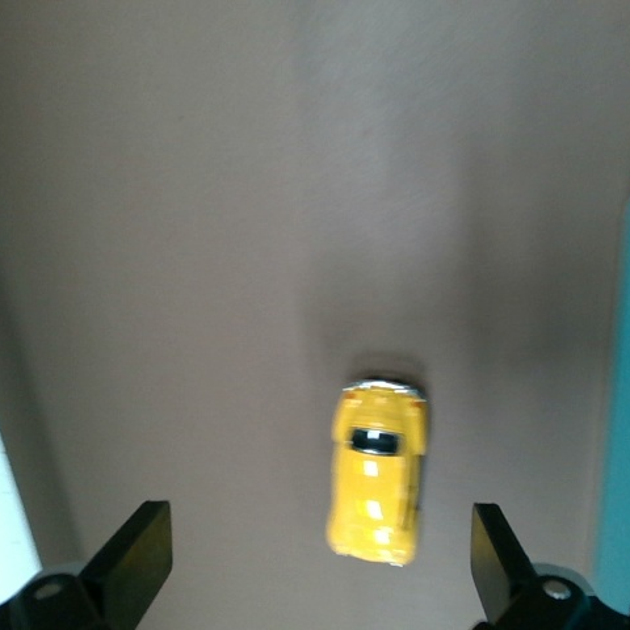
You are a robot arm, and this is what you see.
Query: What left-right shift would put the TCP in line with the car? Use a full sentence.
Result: The lateral offset of the car from the gripper fingertips is 2.1cm to the right.
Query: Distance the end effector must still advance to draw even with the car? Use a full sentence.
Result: The approach depth from the fingertips to the car is about 8.5cm.
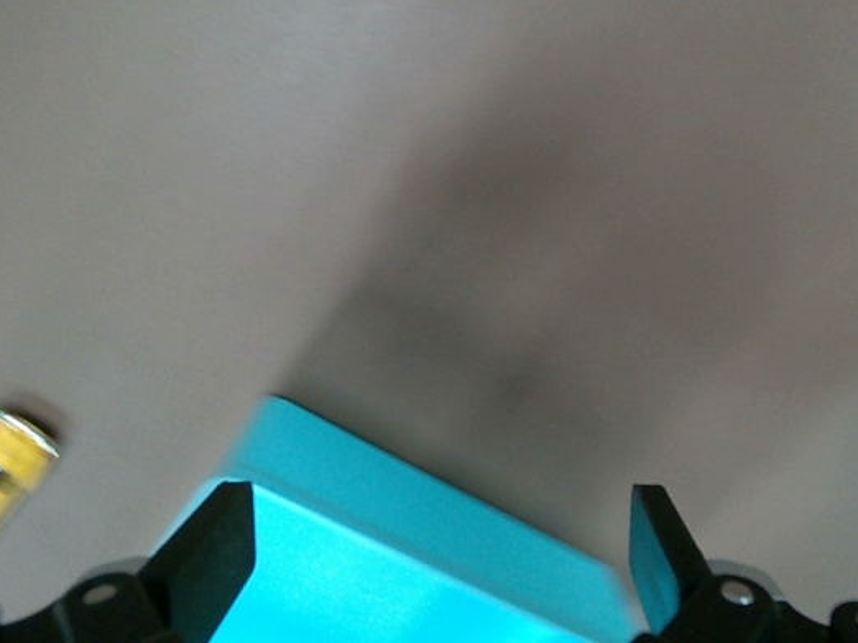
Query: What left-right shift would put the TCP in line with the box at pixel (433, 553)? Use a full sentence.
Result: The lateral offset of the box at pixel (433, 553) from the gripper fingertips is 1.9cm to the left.
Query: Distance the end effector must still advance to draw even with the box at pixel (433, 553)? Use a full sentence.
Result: The approach depth from the fingertips to the box at pixel (433, 553) is about 17.8cm.
